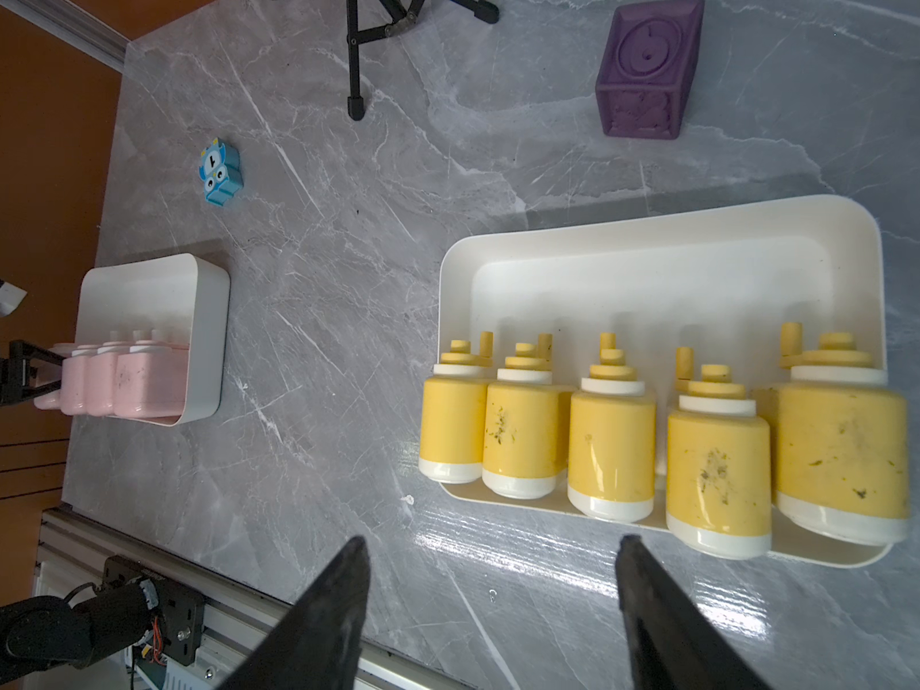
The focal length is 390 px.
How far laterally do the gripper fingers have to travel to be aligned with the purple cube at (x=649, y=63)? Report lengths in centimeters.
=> 9.8 cm to the right
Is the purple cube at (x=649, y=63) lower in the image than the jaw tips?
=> no
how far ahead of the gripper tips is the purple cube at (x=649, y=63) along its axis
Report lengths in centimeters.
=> 23.4 cm
